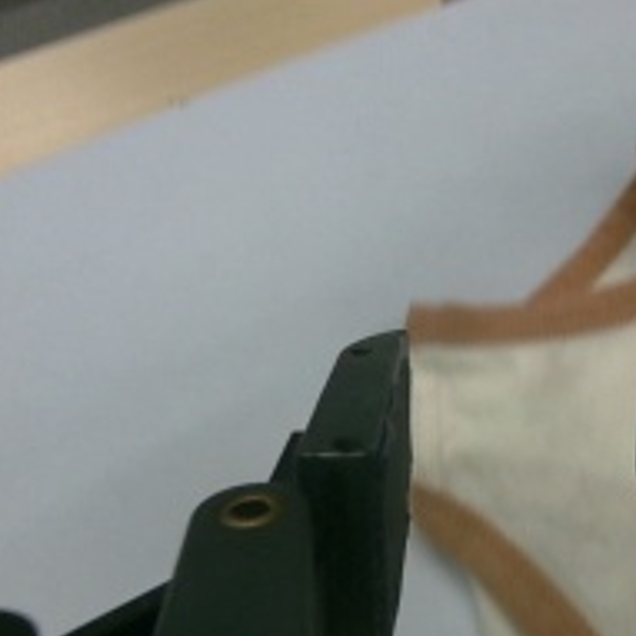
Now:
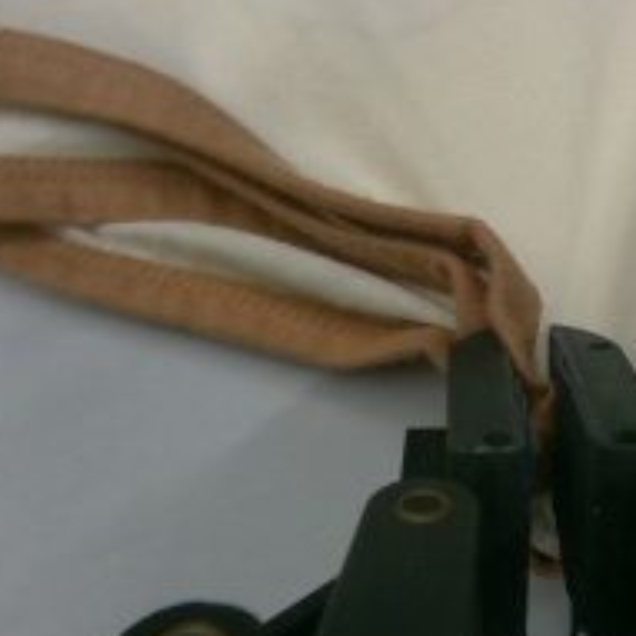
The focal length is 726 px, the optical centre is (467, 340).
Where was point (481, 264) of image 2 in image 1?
out of view
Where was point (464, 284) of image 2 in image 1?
out of view
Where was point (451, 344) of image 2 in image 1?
moved
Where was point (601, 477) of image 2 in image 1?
on the gripper
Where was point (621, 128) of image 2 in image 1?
out of view
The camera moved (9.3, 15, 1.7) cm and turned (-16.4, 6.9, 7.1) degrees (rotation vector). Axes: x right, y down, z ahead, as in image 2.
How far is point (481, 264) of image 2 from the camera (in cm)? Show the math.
Same point in image 1: out of view, so can't triangulate
Depth ≈ 11.2 cm
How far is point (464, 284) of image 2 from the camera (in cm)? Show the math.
Same point in image 1: out of view, so can't triangulate
Depth ≈ 10.8 cm
